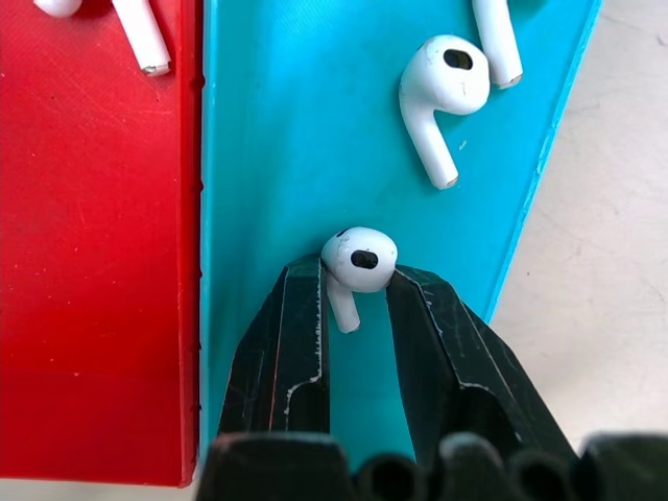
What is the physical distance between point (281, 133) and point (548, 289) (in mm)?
82

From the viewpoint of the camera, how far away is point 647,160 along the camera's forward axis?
0.326 ft

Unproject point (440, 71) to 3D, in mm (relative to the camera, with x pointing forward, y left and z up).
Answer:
(79, -22, 34)

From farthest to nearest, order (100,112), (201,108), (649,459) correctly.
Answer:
1. (100,112)
2. (201,108)
3. (649,459)

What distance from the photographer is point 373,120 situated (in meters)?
0.093

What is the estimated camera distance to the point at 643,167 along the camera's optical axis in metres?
0.100

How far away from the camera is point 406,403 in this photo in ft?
0.267

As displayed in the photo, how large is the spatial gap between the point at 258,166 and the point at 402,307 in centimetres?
4.5

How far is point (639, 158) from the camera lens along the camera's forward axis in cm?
9.9

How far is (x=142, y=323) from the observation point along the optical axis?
0.112m

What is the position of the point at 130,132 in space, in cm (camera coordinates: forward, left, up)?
(9.4, 4.5, 2.7)

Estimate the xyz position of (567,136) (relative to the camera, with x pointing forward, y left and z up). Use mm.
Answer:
(96, -56, 26)

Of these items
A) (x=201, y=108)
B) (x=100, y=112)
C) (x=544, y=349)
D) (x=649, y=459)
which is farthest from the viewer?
(x=544, y=349)

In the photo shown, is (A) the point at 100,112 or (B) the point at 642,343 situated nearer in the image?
(A) the point at 100,112

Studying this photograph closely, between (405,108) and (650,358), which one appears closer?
(405,108)

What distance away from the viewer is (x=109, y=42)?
0.284ft

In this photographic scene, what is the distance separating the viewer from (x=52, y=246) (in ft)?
0.334

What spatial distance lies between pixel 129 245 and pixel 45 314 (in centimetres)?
3.4

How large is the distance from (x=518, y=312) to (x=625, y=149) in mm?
48

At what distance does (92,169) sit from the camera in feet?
0.317

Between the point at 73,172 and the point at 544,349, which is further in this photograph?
the point at 544,349

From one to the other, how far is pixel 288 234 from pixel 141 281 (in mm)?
40

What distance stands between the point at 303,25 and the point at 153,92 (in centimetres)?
3.6
